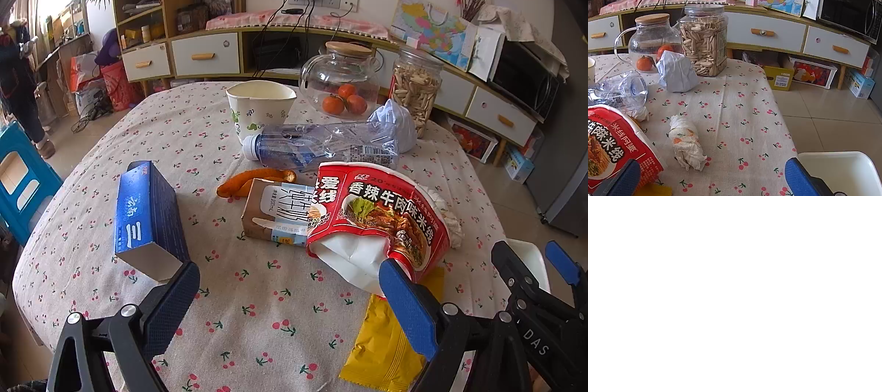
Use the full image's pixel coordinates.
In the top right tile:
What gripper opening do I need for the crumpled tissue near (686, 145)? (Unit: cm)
Around 3.3 centimeters, I'd say.
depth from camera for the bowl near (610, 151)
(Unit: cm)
Estimated at 14.8 centimeters.
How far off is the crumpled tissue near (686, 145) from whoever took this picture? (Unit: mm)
204 millimeters, roughly.
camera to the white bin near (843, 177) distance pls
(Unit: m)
It's about 0.308 meters away.
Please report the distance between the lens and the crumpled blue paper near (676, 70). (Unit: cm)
The camera is 30.2 centimeters from the crumpled blue paper near (676, 70).
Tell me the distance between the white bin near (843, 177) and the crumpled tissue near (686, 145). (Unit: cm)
About 36.4 centimeters apart.
